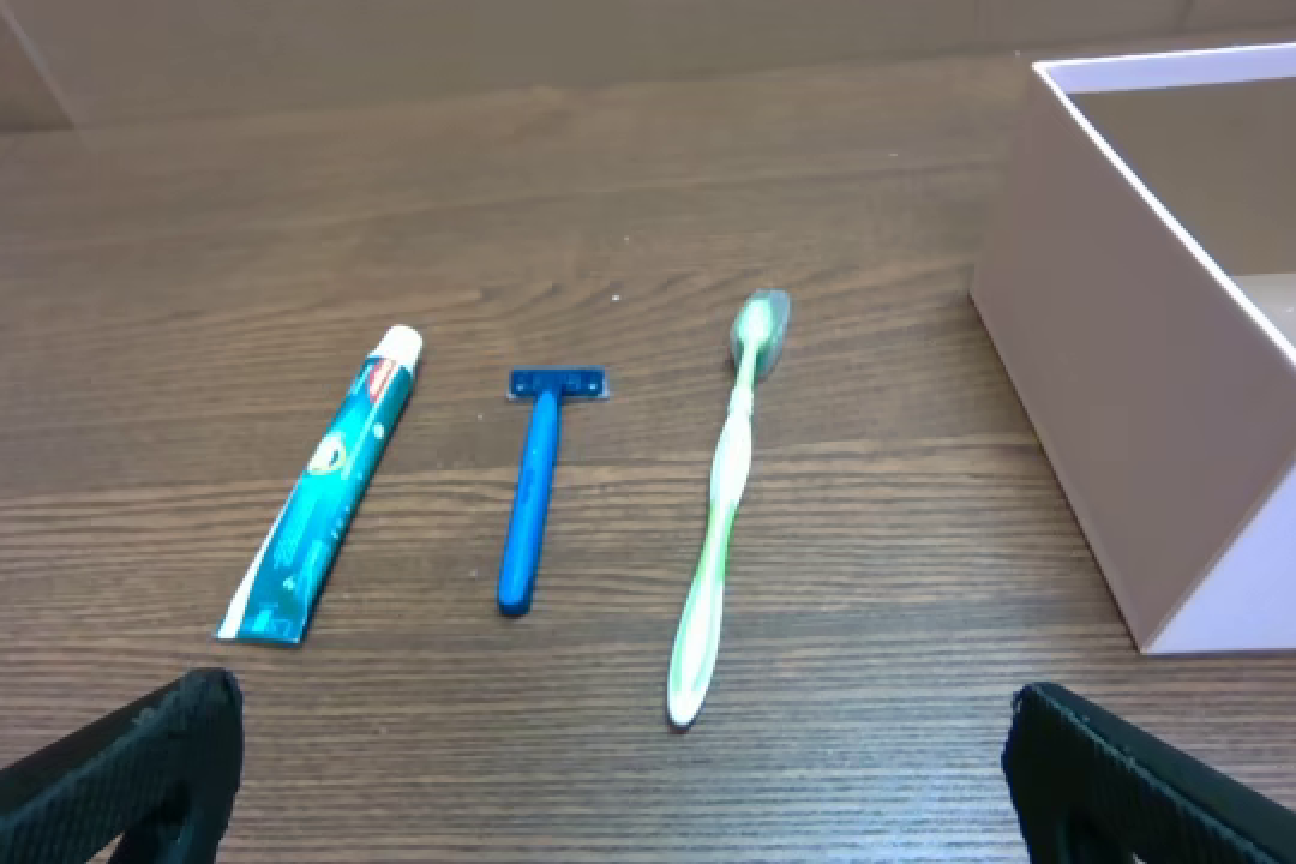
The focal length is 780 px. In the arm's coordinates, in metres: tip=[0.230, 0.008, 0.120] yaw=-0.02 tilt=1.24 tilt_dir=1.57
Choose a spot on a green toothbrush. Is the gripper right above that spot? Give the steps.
Green toothbrush: at (764, 313)
Going straight down, the gripper lands: below the image
Offset right in the image ≈ 0.048 m
Offset up in the image ≈ 0.224 m
Image right, in the arm's axes = (cos(yaw), sin(yaw)) = (cos(-0.02), sin(-0.02)) = (1.000, -0.020)
Image up, in the arm's axes = (-sin(yaw), cos(yaw)) = (0.020, 1.000)
Move = offset right * image right + offset up * image up = 0.048 * (1.000, -0.020) + 0.224 * (0.020, 1.000) = (0.052, 0.223) m
New position = tip + move = (0.230, 0.008) + (0.052, 0.223) = (0.282, 0.231) m
Length of the move = sqrt(0.052^2 + 0.223^2) = 0.229 m
Lined up (within 0.02 m)? 0.229 >= 0.02, so no
